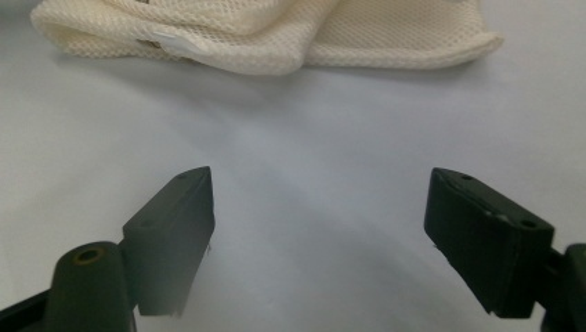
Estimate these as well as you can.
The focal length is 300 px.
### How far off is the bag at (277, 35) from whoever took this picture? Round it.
0.17 metres

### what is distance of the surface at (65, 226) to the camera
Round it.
0.14 metres

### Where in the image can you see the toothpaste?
Not visible

